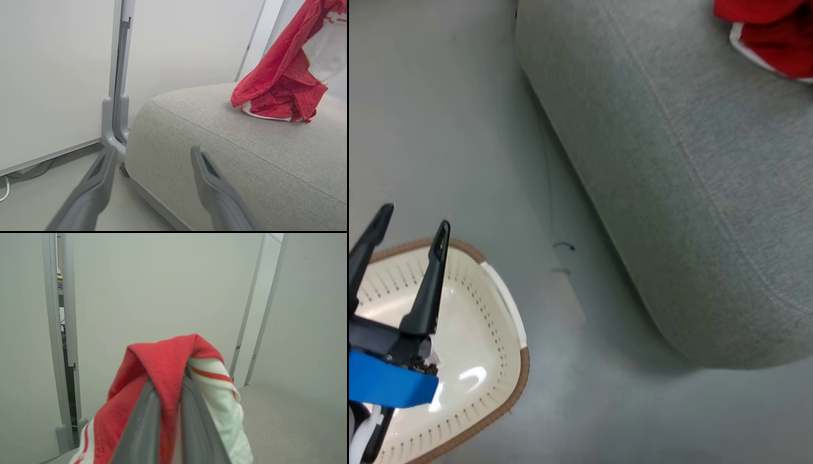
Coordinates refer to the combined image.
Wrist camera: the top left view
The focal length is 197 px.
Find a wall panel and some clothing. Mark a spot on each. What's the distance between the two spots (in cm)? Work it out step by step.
Wall panel: at (4, 99), depth ≈ 46.2 cm
Clothing: at (281, 79), depth ≈ 38.7 cm
Difference across the image ≈ 61.7 cm
Depth difference = 46.2 - 38.7 = 7.5 cm
Total distance = sqrt(difference across the image^2 + depth difference^2) = sqrt(61.7^2 + 7.5^2) = 62.2 cm
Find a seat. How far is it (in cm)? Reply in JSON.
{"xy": [265, 179], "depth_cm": 30.7}
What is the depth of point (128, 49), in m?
0.666
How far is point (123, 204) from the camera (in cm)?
60.0
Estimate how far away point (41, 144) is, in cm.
58.6
